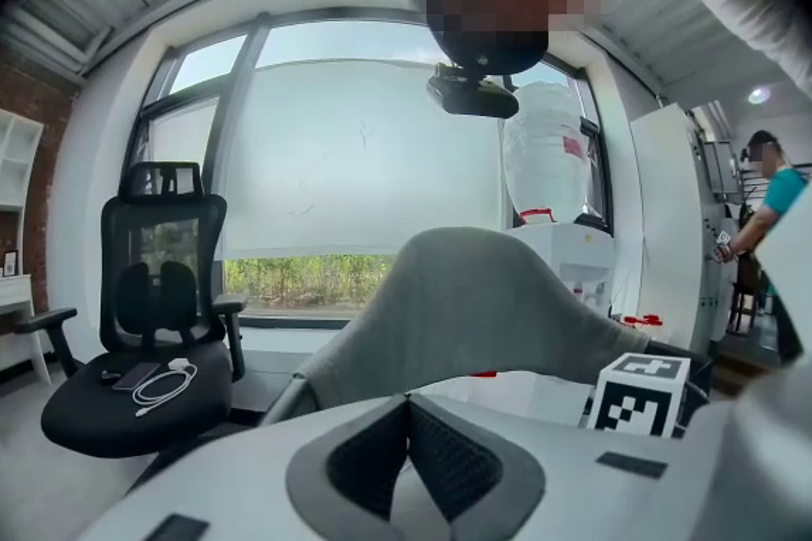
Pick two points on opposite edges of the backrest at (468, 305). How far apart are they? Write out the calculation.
Real span ≈ 26.4 cm
Edges: (461, 229), (475, 373)
Span in pixels = √((475 − 461)² + (373 − 229)²) = 145 px
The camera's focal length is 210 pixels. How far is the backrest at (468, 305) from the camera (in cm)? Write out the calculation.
Depth = focal length × real span ÷ span in pixels = 210 × 26.4 ÷ 145 = 38.2 cm
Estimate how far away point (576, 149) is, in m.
0.466
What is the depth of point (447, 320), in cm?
34.7
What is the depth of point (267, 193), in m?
0.984
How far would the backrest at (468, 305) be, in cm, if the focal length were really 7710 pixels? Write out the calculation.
Depth = focal length × real span ÷ span in pixels = 7710 × 26.4 ÷ 145 = 1403.8 cm
